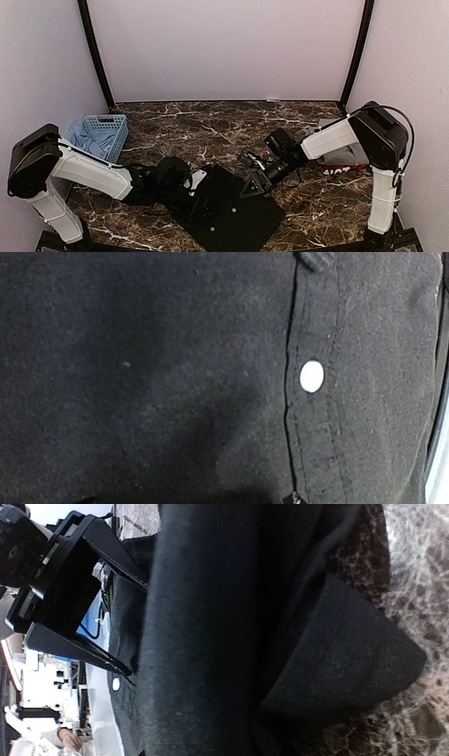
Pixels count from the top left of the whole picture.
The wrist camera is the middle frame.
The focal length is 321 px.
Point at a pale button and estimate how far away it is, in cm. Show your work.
Pixel: (311, 375)
Opposite edges: (312, 360), (312, 392)
Apparent span = 392 - 360 = 32 px
True span: about 1.3 cm
Distance = focal length * true span / apparent span = 321 * 1.3 / 32 = 13.0 cm
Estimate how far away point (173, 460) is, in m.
0.100
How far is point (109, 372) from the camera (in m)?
0.096
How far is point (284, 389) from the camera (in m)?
0.120
